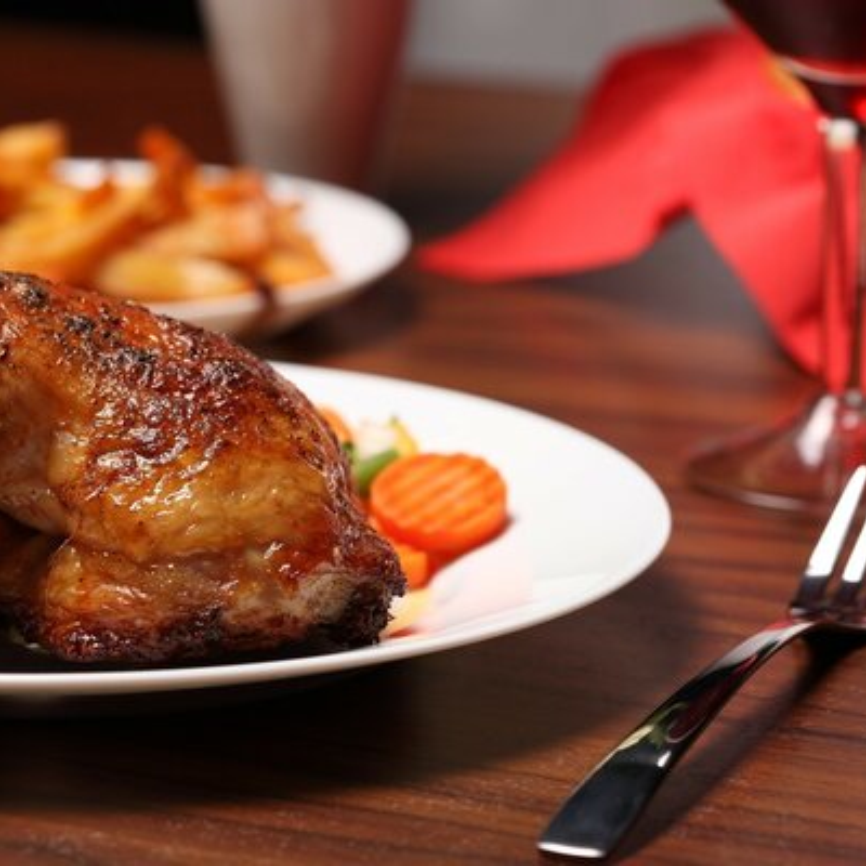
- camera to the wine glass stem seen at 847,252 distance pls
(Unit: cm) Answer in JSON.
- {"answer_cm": 104.3}
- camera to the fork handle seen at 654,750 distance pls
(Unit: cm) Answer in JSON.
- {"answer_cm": 70.8}
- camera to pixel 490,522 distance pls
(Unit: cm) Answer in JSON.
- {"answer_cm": 82.7}
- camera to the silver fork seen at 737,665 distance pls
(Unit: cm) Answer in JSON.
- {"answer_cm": 74.9}
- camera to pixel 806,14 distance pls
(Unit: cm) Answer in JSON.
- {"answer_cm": 91.1}
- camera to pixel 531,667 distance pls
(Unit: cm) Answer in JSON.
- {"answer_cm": 79.5}
